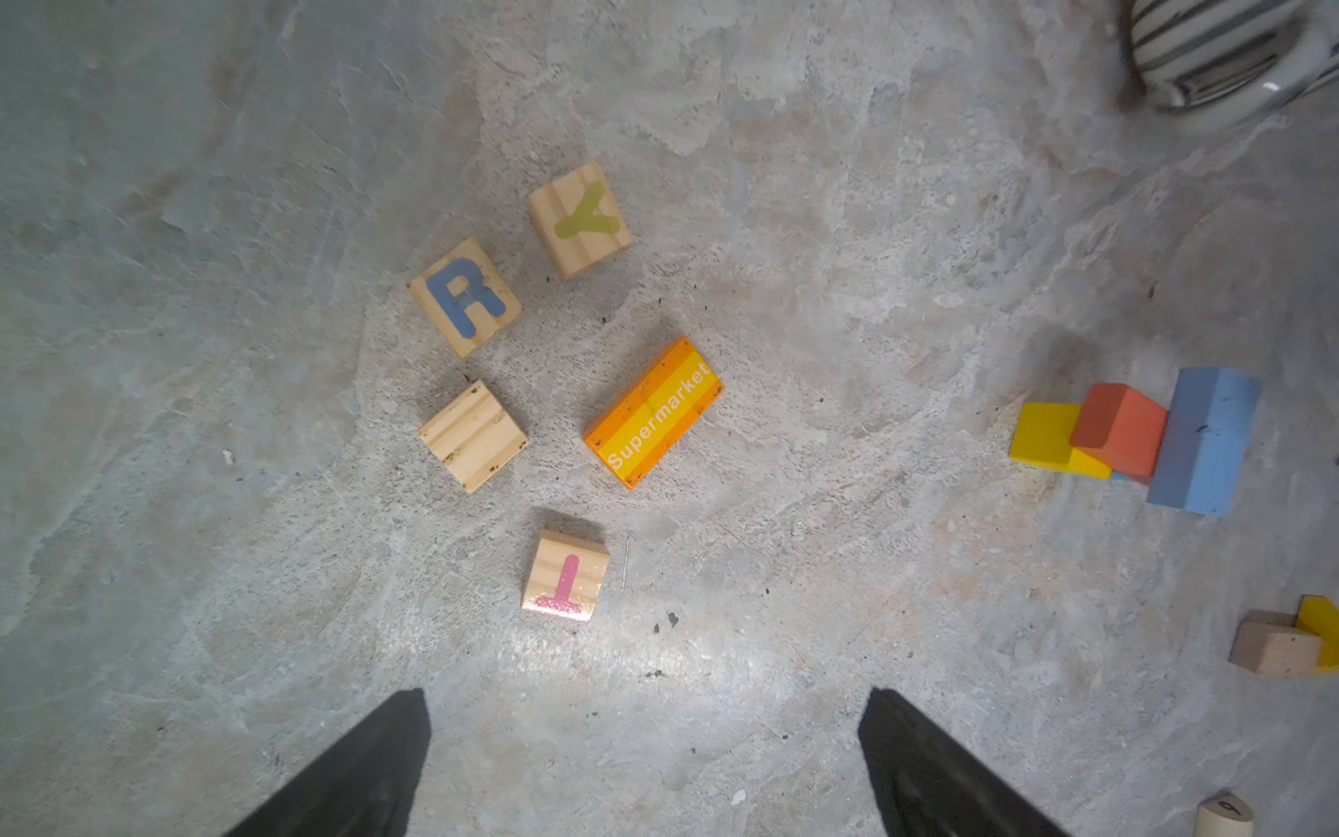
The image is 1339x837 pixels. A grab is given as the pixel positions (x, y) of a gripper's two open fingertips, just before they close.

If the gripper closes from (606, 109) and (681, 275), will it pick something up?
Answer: No

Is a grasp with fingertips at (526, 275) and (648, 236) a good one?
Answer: Yes

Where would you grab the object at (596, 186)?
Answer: [[519, 259], [635, 199]]

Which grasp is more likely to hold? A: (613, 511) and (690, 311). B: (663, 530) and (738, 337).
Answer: A

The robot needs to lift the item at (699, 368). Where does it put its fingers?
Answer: [[610, 365], [689, 453]]

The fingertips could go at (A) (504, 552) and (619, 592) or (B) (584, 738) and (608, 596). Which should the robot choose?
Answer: A

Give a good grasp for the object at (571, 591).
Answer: [[505, 555], [621, 582]]

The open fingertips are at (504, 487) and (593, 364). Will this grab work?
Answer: No

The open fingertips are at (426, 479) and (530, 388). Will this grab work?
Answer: Yes

